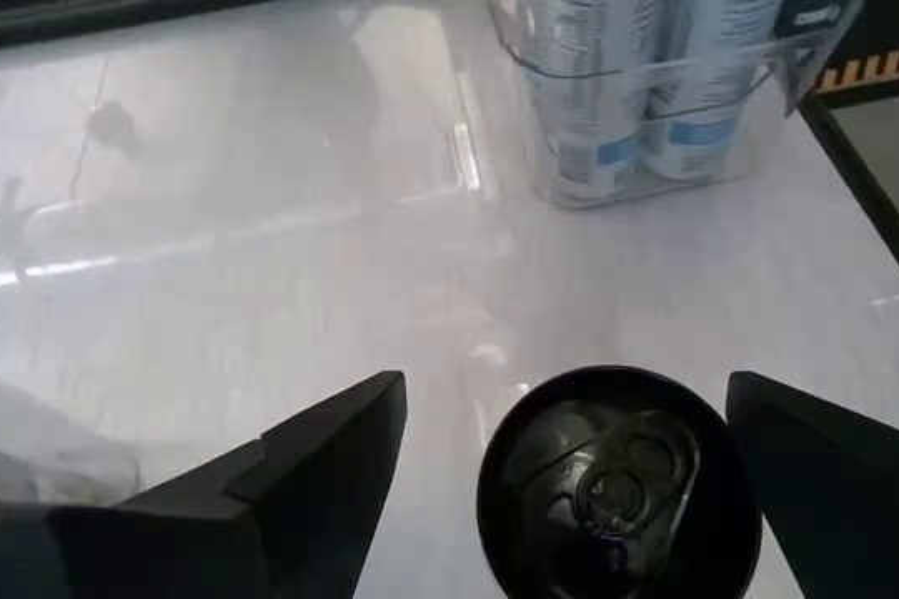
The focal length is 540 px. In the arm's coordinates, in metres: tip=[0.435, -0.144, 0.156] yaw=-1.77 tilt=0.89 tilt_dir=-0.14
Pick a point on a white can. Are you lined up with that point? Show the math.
White can: at (596, 34)
Spot straight below the gripper: (575, 524)
Gap right in the image ≈ 0.017 m
Gap up in the image ≈ 0.174 m
Image right, in the arm's axes = (cos(yaw), sin(yaw)) = (cos(-1.77), sin(-1.77)) = (-0.198, -0.980)
Image up, in the arm's axes = (-sin(yaw), cos(yaw)) = (0.980, -0.198)
Move = gap right × image right + gap up × image up = 0.017 × (-0.198, -0.980) + 0.174 × (0.980, -0.198) = (0.167, -0.051) m
Goal = tip + move = (0.435, -0.144) + (0.167, -0.051) = (0.602, -0.195) m
Length of the move = √(0.167² + (-0.051)²) = 0.175 m
Lined up (within 0.02 m)? 0.175 ≥ 0.02, so no
